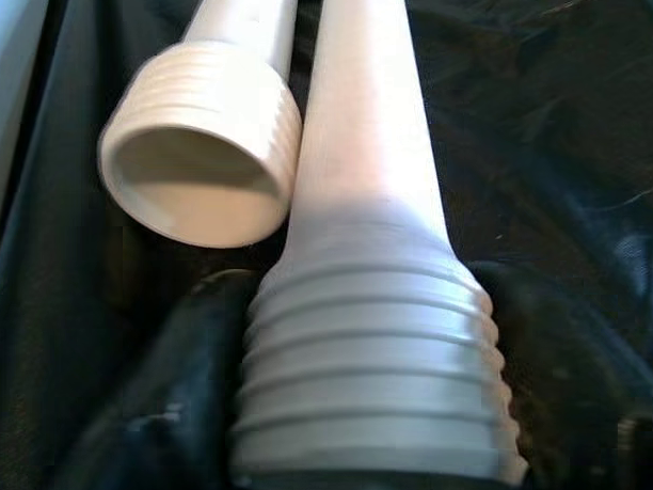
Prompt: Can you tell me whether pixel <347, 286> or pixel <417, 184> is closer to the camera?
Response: Pixel <347, 286> is closest.

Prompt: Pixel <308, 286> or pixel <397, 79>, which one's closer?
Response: I'd say pixel <308, 286>.

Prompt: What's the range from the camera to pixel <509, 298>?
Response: I'd say 74 mm.

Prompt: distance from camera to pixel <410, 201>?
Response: It's about 81 mm away.

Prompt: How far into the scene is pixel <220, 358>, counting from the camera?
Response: Estimated at 67 mm.

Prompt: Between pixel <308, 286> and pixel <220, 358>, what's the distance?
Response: Roughly 18 mm.

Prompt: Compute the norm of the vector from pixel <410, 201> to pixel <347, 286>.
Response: It's about 26 mm.

